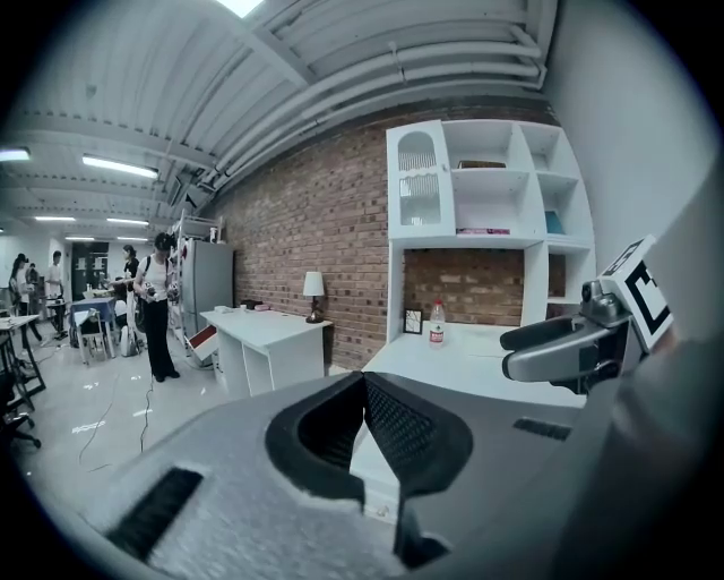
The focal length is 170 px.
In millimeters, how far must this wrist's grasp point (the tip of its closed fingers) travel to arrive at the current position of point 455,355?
731

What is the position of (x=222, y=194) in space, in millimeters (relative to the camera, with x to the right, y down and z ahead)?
(-2506, -1693, 2333)

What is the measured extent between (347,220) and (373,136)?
76.5cm

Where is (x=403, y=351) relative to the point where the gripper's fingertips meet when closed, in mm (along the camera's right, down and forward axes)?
(180, 234, 621)

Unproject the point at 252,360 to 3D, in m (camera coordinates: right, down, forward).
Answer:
(-0.753, 0.504, 1.014)

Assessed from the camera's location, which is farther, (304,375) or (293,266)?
(293,266)

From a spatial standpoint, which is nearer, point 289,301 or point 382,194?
point 382,194

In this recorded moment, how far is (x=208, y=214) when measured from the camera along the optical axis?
8.611ft

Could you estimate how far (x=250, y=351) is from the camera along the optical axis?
3.293 feet

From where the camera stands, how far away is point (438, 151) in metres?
0.651

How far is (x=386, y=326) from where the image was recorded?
3.790 ft

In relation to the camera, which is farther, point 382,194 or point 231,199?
point 231,199

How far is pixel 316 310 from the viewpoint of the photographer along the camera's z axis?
1278 mm

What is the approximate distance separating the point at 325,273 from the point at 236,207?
1.980 m

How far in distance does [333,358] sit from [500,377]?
119.0cm

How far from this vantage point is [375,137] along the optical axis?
112.1cm

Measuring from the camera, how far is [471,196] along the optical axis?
81.6 cm

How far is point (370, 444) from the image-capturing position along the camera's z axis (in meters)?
0.431

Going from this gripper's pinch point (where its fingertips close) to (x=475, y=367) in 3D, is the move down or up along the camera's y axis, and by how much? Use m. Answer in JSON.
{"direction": "down", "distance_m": 0.250}

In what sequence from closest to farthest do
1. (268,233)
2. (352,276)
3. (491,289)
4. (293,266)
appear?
(491,289)
(352,276)
(293,266)
(268,233)

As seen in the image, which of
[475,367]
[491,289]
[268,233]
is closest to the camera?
[475,367]

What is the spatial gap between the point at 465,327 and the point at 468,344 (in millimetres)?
225

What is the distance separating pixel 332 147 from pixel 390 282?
1.426m

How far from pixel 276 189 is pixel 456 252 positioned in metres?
1.874

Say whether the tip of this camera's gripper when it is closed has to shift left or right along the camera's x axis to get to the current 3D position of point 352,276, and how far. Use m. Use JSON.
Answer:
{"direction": "left", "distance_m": 0.075}

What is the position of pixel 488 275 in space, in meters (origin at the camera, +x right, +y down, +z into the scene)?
(0.743, -0.072, 0.867)

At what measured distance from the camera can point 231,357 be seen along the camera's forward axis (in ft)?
4.214
